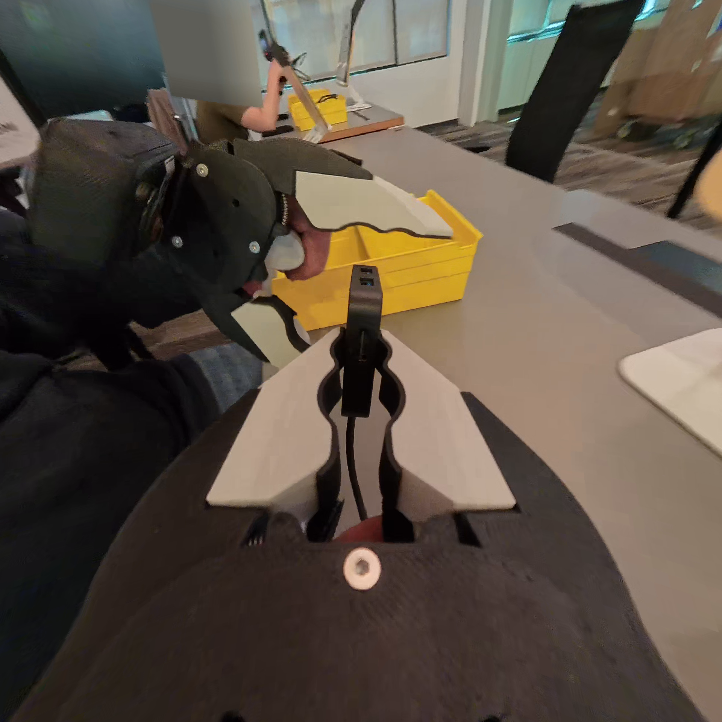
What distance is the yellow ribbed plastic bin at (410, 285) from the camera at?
It's roughly 43.5 centimeters from the lens.
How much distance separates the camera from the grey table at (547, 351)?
About 37.9 centimeters.
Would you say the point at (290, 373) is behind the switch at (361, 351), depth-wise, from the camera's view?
no
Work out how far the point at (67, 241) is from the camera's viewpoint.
The point at (67, 241) sits about 9.2 centimeters away.
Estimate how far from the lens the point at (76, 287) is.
About 29.4 centimeters.
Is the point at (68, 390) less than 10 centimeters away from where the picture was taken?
no
